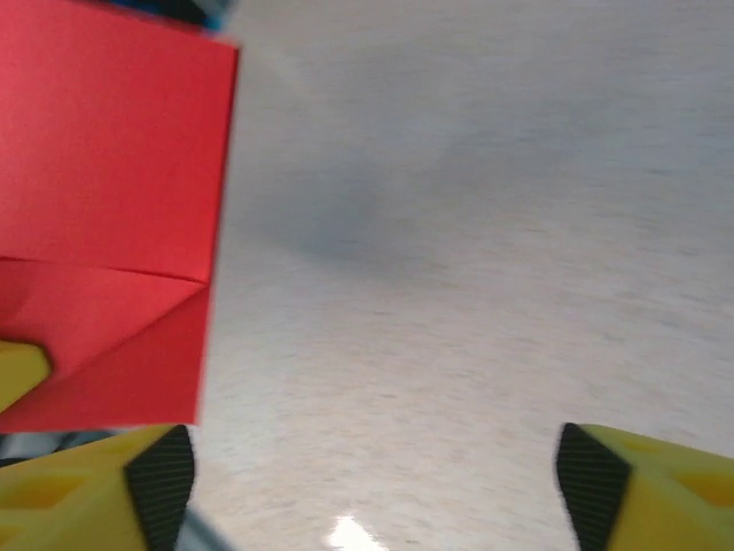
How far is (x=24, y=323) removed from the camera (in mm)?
193

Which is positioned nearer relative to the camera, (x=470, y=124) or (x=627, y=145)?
(x=627, y=145)

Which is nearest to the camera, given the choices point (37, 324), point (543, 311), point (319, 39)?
point (37, 324)

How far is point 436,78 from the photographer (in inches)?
18.51

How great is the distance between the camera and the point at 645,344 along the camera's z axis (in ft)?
0.974

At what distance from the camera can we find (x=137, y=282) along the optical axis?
19.5cm

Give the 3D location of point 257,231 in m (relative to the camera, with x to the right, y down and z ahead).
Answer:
(-0.135, -0.059, 0.546)

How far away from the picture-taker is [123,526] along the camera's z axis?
0.069 metres

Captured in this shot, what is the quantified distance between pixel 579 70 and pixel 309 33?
1.291 ft

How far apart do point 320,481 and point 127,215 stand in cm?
29.8

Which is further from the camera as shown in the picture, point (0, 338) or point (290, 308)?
point (290, 308)

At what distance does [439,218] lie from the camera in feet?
1.357

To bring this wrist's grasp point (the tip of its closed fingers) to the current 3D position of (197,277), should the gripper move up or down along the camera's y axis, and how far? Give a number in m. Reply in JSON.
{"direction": "up", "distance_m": 0.036}

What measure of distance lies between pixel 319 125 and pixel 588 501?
530 millimetres

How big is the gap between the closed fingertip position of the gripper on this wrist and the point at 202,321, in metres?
0.143

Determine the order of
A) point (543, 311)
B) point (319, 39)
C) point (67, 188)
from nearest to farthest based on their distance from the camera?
point (67, 188) < point (543, 311) < point (319, 39)

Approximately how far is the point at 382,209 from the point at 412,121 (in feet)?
0.335

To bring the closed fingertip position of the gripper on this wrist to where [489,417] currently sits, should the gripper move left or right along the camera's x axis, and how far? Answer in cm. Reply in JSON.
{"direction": "right", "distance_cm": 8.9}

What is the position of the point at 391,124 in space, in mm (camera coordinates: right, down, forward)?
(25, -168, 484)

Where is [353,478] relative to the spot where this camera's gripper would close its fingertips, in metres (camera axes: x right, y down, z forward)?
(-0.014, 0.132, 0.285)

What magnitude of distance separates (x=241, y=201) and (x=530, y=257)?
38.0 cm

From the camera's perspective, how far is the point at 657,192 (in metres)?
0.322

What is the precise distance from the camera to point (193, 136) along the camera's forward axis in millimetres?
180

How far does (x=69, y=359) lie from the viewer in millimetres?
201

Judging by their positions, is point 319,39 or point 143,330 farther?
point 319,39

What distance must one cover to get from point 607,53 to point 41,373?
45.5 centimetres

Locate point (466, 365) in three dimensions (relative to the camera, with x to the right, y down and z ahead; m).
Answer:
(0.078, 0.068, 0.357)
